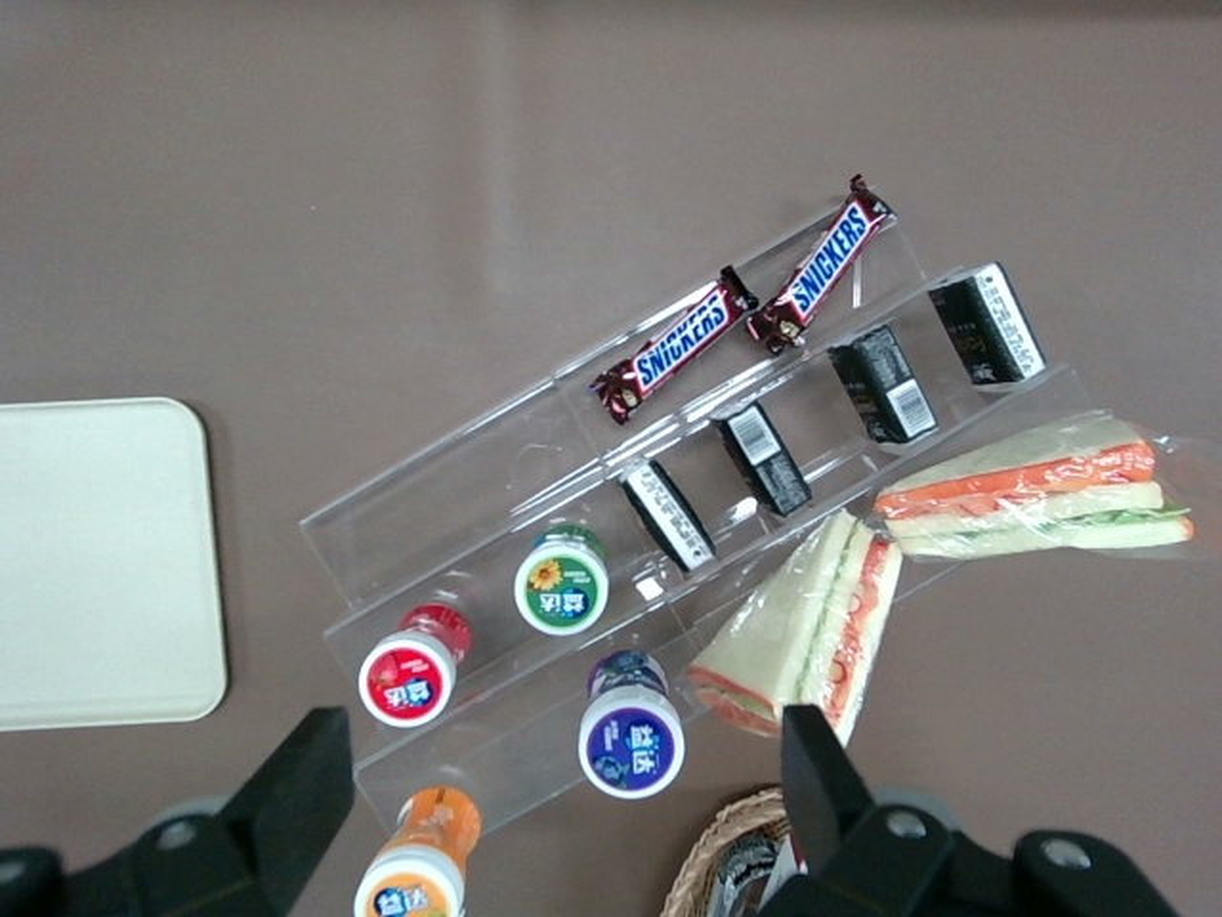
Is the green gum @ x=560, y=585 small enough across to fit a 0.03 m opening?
no
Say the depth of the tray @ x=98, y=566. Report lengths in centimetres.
around 60.0 cm
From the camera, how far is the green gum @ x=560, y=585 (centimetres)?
around 43.8 cm
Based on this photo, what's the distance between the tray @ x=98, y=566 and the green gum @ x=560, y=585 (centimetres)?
around 42.6 cm
